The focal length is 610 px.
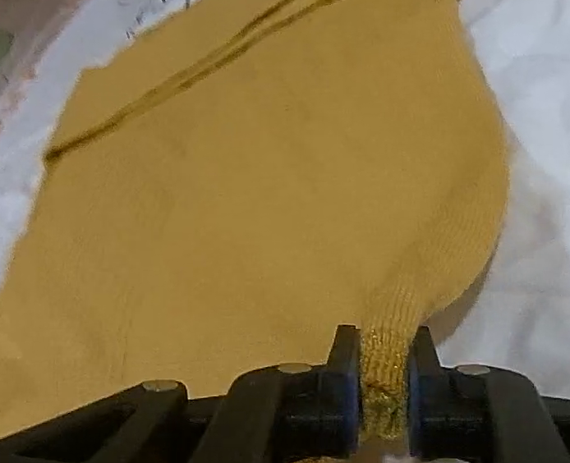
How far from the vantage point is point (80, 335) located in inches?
12.44

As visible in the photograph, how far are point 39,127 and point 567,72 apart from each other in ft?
1.938

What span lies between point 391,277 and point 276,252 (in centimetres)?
6.6

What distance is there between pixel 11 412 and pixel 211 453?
0.822 feet

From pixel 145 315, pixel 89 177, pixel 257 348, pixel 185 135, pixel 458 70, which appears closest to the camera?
pixel 257 348

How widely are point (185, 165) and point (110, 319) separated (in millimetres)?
102

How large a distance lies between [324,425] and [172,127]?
13.23 inches

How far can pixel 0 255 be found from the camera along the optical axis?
489 mm

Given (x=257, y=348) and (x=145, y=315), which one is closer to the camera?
(x=257, y=348)

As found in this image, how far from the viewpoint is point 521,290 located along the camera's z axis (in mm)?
174

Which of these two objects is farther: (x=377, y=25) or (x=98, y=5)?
(x=98, y=5)

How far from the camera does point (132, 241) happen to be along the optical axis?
343 millimetres

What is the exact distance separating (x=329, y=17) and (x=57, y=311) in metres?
0.240

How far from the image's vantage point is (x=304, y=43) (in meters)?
0.353

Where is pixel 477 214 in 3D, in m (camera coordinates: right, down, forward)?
(0.063, -0.005, 0.194)

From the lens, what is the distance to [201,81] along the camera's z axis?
42.3 cm

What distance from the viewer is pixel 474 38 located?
25.4 centimetres

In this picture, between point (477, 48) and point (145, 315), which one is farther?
point (145, 315)

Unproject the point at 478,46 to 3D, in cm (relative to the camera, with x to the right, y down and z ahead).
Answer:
(8.3, -8.1, 24.9)

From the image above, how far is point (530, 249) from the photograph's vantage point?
17.9 centimetres

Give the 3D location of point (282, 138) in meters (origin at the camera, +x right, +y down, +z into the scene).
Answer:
(-0.002, -0.046, 0.303)

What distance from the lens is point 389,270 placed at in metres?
0.205

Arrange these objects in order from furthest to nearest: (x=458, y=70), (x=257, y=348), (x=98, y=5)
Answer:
(x=98, y=5)
(x=458, y=70)
(x=257, y=348)
